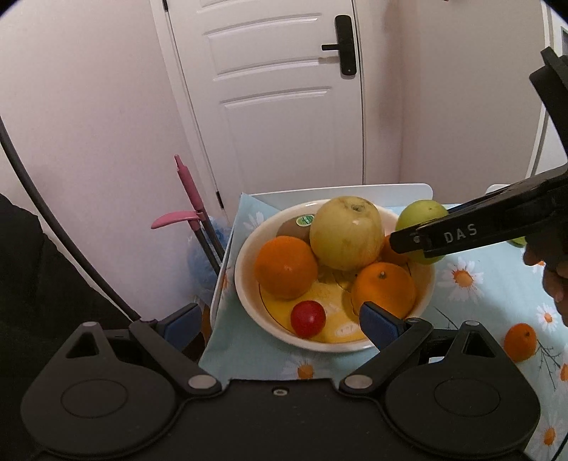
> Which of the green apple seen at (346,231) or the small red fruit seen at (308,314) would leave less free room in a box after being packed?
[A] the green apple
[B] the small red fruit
A
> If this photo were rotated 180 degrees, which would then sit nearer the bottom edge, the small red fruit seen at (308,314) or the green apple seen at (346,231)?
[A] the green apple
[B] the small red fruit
A
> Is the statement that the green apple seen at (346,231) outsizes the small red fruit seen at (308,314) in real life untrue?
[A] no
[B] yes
A
